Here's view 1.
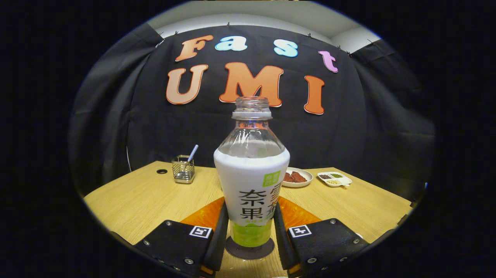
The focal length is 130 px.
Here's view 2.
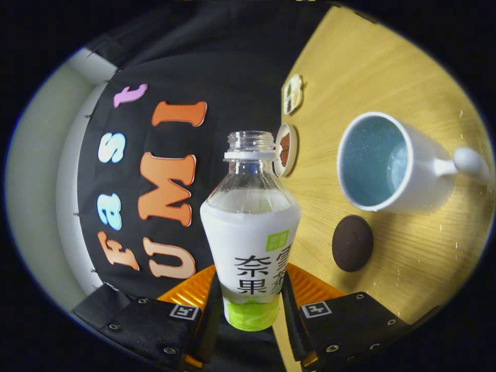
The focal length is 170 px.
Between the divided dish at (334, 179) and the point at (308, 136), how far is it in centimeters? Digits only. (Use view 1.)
31.2
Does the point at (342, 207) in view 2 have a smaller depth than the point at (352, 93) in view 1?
Yep.
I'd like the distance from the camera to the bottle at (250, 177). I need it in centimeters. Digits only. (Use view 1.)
7.9
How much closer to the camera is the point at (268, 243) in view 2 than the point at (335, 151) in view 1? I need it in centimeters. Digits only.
62.4
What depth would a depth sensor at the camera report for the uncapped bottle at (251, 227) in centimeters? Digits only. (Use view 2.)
7.6
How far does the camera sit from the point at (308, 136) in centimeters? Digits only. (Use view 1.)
65.7
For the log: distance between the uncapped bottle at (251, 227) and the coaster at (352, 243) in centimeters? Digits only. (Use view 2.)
17.8
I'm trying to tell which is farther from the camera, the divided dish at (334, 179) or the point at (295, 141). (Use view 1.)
point at (295, 141)
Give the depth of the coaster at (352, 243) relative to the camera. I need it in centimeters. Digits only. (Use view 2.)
17.6
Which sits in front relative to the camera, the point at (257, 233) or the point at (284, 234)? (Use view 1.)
point at (284, 234)
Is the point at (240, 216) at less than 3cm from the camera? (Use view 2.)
Nope.
